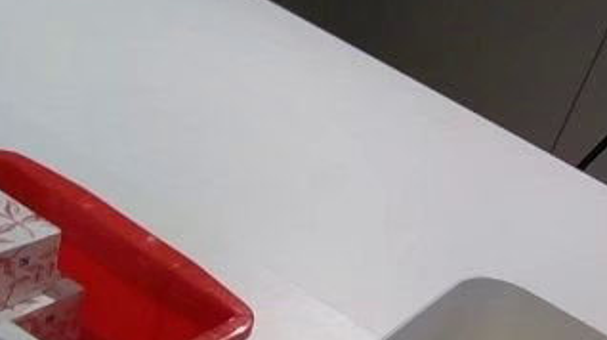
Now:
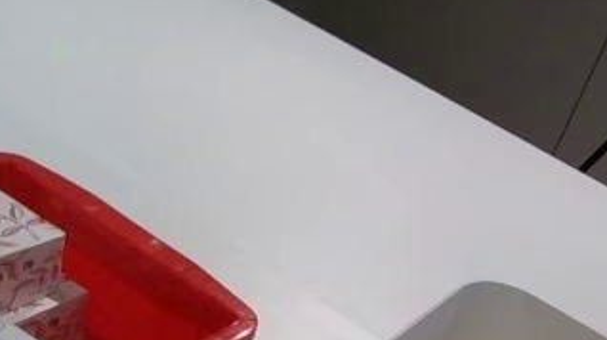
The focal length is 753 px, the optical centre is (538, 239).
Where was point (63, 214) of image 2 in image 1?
[59, 212]
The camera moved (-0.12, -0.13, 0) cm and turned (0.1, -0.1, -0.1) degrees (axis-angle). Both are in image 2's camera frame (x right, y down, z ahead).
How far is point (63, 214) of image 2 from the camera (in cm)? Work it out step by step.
Same point in image 1: (59, 212)
Lens distortion: too large to triangulate
Depth by eye ≈ 42.0 cm
